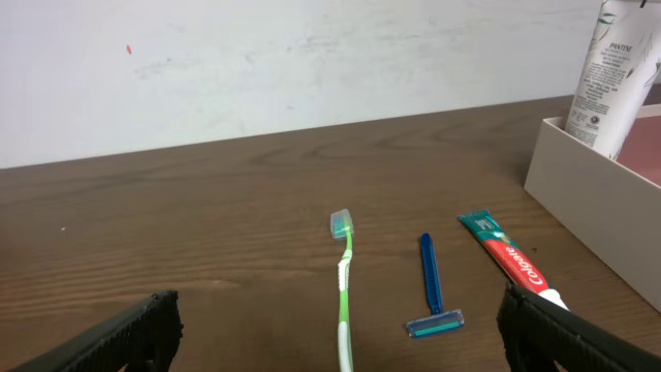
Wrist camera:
In the pointing direction, the distance still to close between the jaws and the blue razor is 12 cm.
Relative to the jaws, the side-to-side position of the green toothbrush is 1 cm to the right.
The gripper's remaining advance to be level with the toothpaste tube at 478,221 is 23 cm.
Projected onto the approach axis, the distance from the fingertips to the green toothbrush comes to 25 cm.
In the gripper's frame, the blue razor's up/down displacement from the approach line is 14 cm down.
In the left-right direction, the blue razor is displaced from the claw by 9 cm to the right.
